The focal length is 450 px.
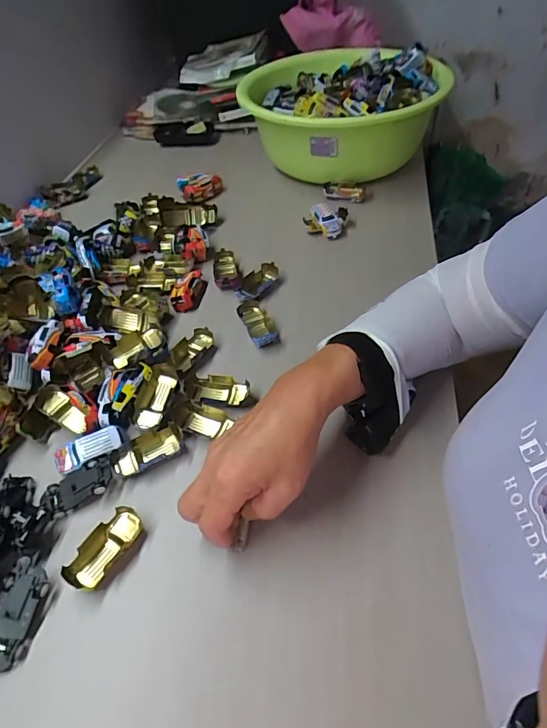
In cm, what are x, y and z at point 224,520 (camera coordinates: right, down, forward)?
(-3.4, 10.9, 30.9)

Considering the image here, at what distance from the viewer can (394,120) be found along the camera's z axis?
0.632 metres

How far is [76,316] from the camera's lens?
516 mm

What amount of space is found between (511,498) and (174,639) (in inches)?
9.48

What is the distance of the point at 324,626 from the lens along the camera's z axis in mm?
306

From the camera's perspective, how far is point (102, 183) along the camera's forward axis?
32.93 inches

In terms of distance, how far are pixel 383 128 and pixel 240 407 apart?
469mm

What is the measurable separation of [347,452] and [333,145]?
18.82 inches

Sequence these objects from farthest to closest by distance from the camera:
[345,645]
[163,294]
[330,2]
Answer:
[330,2], [163,294], [345,645]

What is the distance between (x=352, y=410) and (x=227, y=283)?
254mm

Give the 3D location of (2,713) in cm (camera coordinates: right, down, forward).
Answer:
(-17.5, 22.6, 28.9)

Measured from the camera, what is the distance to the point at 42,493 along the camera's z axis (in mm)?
395

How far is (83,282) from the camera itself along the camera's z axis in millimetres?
554

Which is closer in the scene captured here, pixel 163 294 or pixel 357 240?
pixel 163 294

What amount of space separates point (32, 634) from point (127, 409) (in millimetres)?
189

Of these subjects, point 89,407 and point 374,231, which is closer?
point 89,407

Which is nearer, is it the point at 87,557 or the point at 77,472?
the point at 87,557

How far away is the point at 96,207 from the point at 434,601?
2.609 ft

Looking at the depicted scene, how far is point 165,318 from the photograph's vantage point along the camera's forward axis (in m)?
0.532

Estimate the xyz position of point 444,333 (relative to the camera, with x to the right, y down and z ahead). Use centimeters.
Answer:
(15.4, -2.8, 40.3)

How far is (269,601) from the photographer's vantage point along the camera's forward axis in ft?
1.054

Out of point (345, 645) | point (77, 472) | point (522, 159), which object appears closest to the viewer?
point (345, 645)

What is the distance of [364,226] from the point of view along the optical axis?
0.642 m
